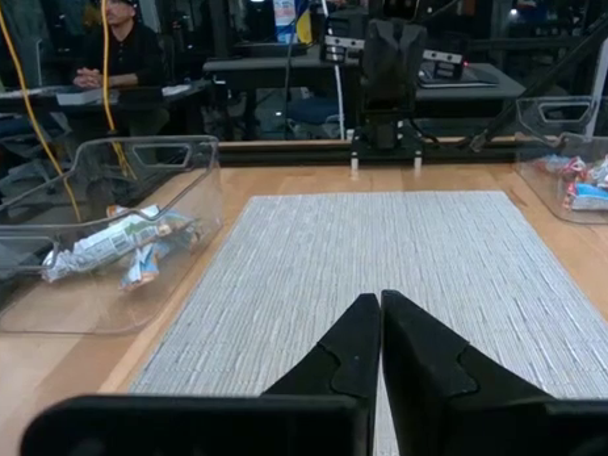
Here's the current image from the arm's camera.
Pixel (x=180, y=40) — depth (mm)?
~2221 millimetres

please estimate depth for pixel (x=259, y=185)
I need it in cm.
~67.6 centimetres

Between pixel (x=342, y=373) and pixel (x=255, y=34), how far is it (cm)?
~128.6 centimetres

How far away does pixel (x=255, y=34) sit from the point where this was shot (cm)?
~121.1 centimetres

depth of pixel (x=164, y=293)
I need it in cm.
~41.2 centimetres

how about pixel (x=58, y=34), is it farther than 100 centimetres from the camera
Yes

